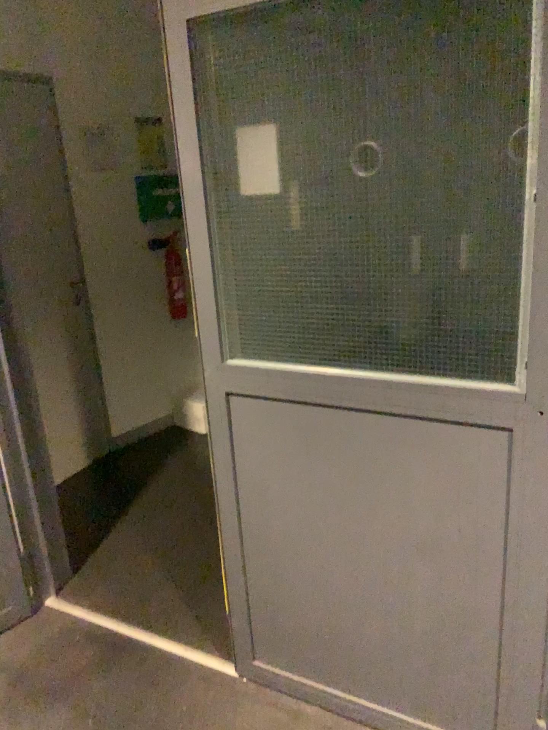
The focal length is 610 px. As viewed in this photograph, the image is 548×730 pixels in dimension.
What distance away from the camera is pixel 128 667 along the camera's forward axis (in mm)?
1988

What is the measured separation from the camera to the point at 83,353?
3.38 m

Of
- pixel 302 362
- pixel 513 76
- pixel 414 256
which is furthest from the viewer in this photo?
pixel 302 362

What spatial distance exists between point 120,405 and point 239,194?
245 cm

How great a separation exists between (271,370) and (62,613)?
1.41m

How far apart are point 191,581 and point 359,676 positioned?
914mm

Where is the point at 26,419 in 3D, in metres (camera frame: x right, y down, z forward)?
(-0.89, 0.22, 2.19)

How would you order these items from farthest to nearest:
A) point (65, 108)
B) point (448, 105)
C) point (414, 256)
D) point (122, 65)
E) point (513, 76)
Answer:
point (122, 65)
point (65, 108)
point (414, 256)
point (448, 105)
point (513, 76)

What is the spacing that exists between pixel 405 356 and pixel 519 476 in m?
0.35

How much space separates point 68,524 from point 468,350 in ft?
6.05

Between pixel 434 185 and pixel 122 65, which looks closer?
pixel 434 185

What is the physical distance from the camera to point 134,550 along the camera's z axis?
263 cm

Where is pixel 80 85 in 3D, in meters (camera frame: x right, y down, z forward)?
(-0.99, -1.40, 3.13)

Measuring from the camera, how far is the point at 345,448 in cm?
148

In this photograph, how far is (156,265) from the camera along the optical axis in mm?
3740

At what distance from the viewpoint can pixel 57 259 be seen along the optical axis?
10.4ft

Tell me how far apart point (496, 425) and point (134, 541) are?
1.91m

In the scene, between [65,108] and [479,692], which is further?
[65,108]

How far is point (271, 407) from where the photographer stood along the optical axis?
1544 millimetres

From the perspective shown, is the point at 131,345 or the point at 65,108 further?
the point at 131,345

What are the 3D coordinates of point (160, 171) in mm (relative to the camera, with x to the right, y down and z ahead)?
(-671, -1106, 3625)

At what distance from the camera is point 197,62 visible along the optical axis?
1.39 meters

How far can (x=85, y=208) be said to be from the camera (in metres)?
3.27
